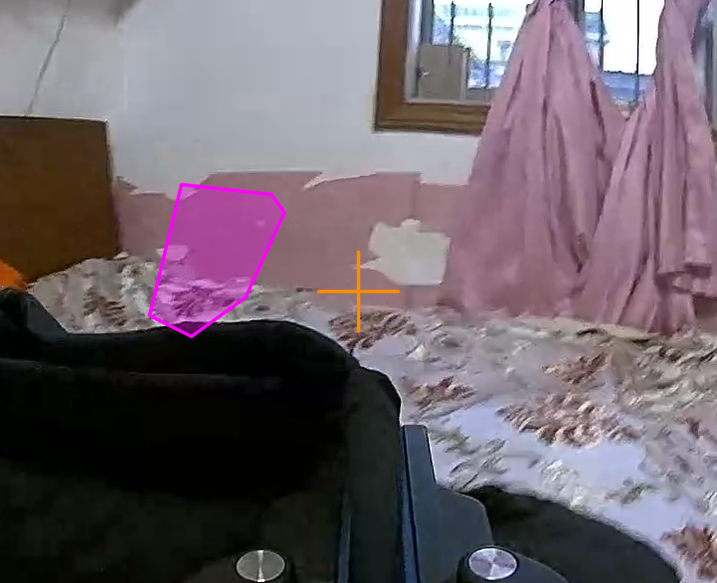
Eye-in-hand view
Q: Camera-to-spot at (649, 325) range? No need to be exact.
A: 1.3 m from the camera.
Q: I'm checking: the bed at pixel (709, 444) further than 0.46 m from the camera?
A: yes
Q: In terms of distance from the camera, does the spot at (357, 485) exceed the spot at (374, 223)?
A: no
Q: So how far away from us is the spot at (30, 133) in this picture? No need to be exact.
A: Around 1.5 m.
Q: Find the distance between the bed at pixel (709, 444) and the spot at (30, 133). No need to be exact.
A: I'd say 1.7 m.
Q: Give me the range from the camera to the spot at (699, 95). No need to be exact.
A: Roughly 1.2 m from the viewpoint.
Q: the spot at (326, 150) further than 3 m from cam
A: no
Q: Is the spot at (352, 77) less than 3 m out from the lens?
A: yes
